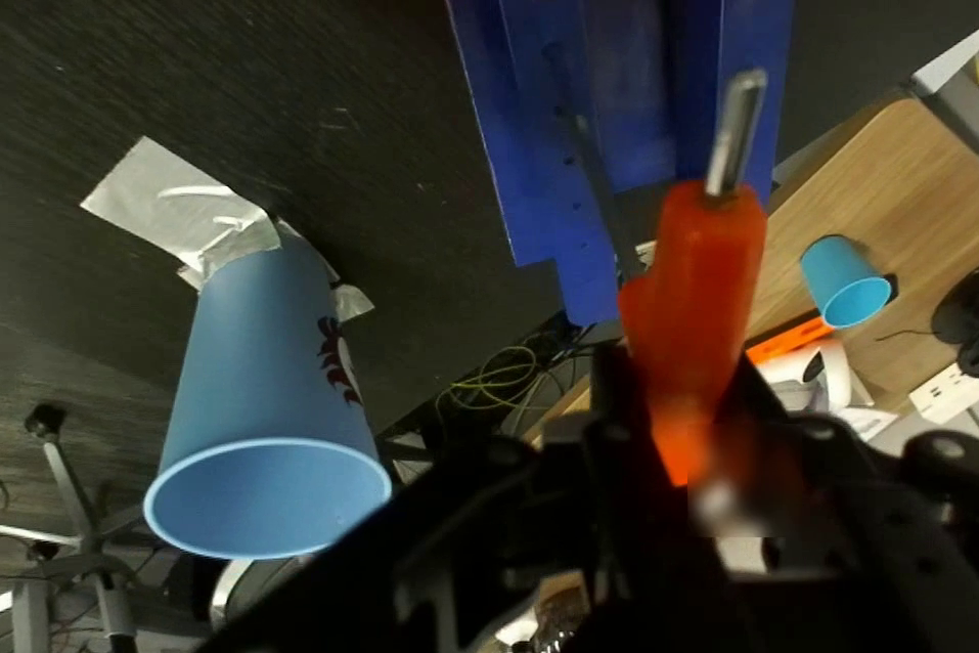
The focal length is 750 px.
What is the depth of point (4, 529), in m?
1.886
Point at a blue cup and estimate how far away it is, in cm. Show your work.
Location: (272, 479)
Opposite edges: (203, 285), (284, 556)
Apparent span = √((284 - 203)² + (556 - 285)²) = 283 px
Real span ≈ 12.7 cm
Depth = focal length · real span / apparent span = 750 · 12.7 / 283 = 33.7 cm
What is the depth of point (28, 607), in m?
1.523
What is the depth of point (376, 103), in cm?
32.4
